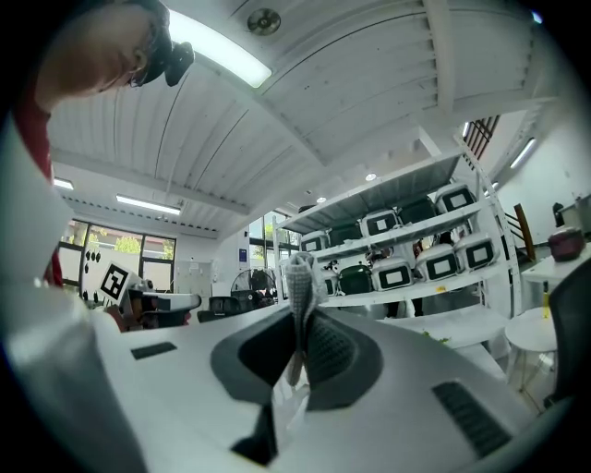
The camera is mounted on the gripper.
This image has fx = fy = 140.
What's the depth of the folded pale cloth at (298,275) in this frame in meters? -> I'd estimate 0.09 m.
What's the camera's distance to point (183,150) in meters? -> About 1.38 m.
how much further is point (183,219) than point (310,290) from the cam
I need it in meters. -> My estimate is 2.93 m.
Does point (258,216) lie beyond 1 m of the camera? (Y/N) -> Y.
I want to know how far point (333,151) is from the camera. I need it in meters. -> That's 1.88 m.
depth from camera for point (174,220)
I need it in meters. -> Estimated at 2.97 m.
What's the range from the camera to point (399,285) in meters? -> Depth: 0.92 m.
